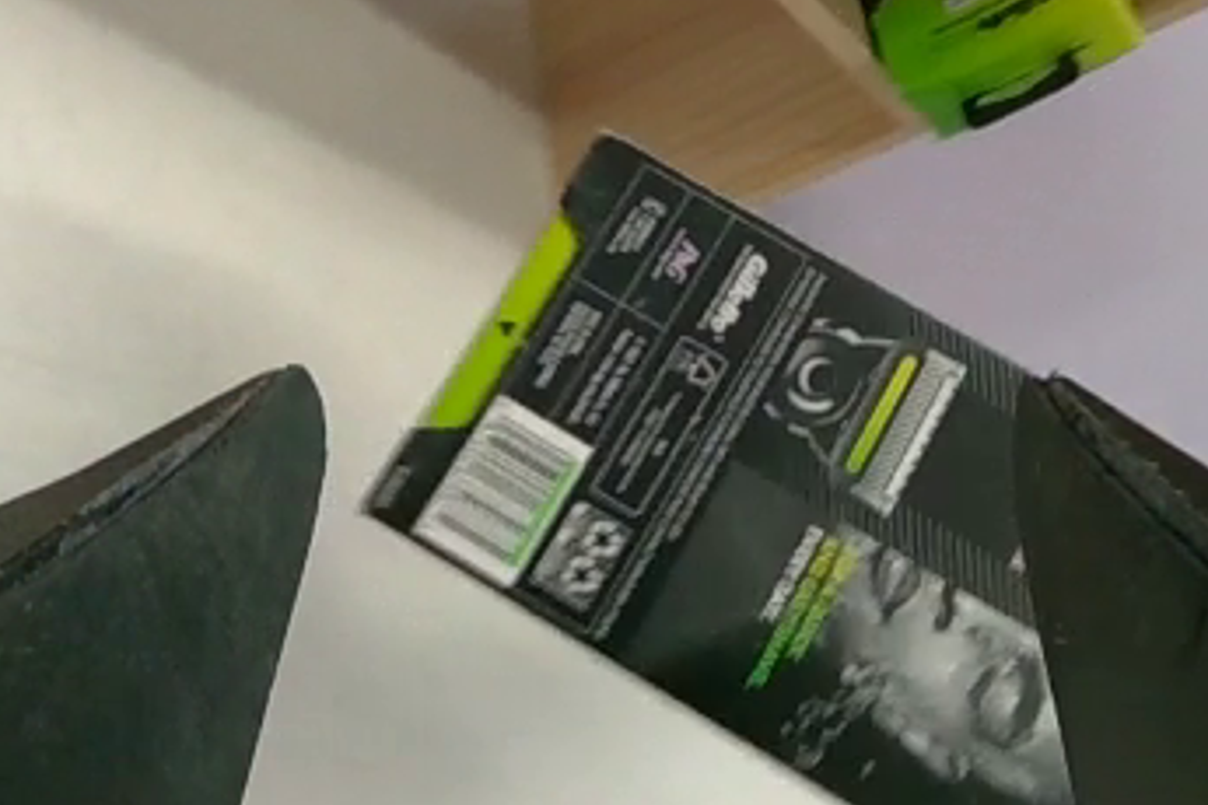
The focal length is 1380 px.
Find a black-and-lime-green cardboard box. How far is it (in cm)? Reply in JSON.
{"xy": [705, 449], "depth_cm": 28.0}
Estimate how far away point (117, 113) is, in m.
0.499
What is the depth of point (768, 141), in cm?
69.5
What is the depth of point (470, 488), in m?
0.279
